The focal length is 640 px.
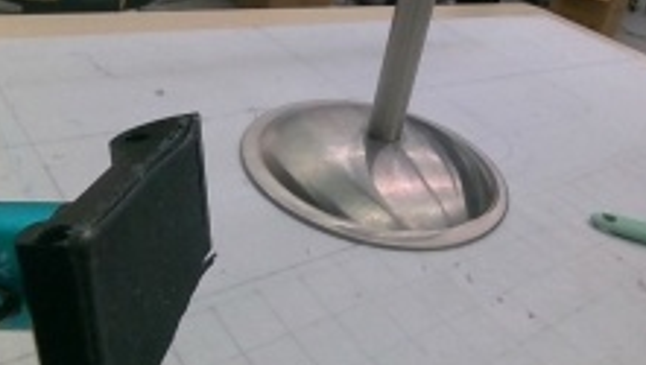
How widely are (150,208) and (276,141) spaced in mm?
278

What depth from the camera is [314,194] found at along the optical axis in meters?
0.31

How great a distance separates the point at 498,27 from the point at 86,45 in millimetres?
411

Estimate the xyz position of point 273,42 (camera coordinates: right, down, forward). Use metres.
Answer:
(-0.038, -0.109, 0.488)

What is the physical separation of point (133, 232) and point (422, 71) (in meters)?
0.44

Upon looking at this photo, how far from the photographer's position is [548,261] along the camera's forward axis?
1.007 feet

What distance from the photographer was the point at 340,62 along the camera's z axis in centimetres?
47.8

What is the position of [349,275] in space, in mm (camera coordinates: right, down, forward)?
(12, 39, 275)

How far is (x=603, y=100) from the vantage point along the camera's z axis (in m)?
0.51

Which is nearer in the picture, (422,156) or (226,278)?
(226,278)

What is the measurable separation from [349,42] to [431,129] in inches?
6.20

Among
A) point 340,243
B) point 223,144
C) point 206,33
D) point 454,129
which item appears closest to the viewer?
point 340,243

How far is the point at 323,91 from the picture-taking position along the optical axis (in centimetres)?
42.8

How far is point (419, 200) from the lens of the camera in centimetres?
32.3

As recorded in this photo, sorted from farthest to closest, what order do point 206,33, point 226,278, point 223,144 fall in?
1. point 206,33
2. point 223,144
3. point 226,278

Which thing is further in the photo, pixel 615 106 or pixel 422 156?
pixel 615 106

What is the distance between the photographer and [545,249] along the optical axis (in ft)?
1.03

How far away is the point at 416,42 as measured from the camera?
310 mm

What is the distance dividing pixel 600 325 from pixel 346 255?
0.12 meters

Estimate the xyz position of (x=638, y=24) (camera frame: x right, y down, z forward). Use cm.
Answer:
(178.9, -89.0, 338.7)

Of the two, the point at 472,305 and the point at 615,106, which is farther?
the point at 615,106

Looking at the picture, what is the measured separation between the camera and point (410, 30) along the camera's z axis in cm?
30.5

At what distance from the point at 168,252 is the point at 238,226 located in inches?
8.40
